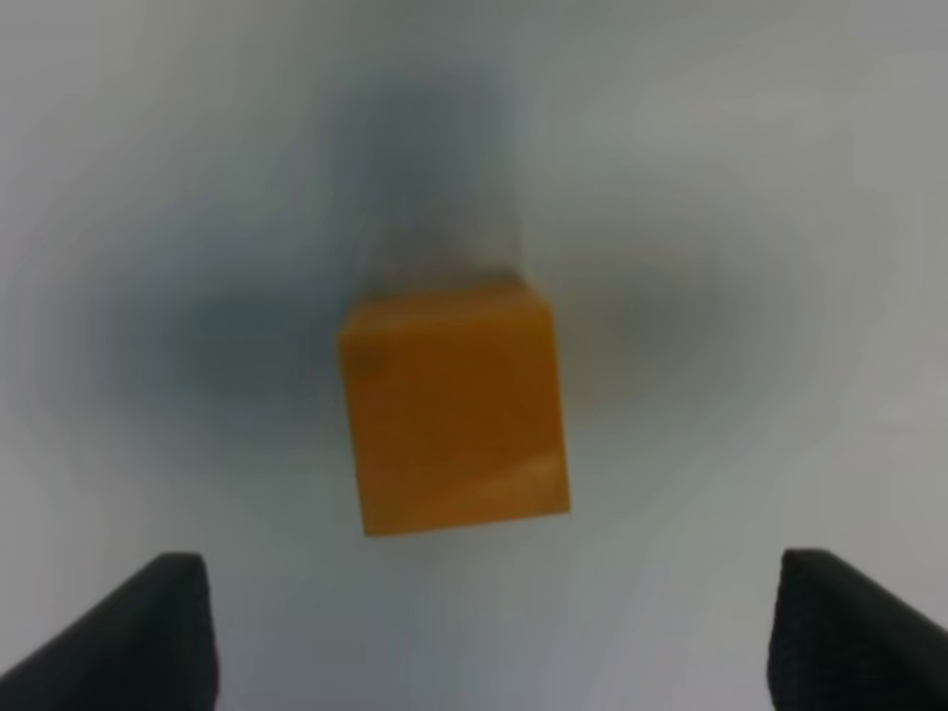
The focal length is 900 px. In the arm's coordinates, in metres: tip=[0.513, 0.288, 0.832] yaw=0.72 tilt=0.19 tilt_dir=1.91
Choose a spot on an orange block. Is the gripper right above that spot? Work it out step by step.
Orange block: pixel (449, 371)
Where the gripper would land: (482, 470)
Error right in the image ≈ -0.006 m
Error up in the image ≈ 0.019 m
Image right, in the arm's axes = (cos(yaw), sin(yaw)) = (cos(0.72), sin(0.72)) = (0.752, 0.659)
Image up, in the arm's axes = (-sin(yaw), cos(yaw)) = (-0.659, 0.752)
Move = error right × image right + error up × image up = -0.006 × (0.752, 0.659) + 0.019 × (-0.659, 0.752) = (-0.017, 0.010) m
New position = tip + move = (0.513, 0.288) + (-0.017, 0.010) = (0.496, 0.298) m
Distance to move = √((-0.017)² + 0.010²) = 0.01972 m
Lined up (within 0.02 m)? 0.01972 < 0.02, so yes
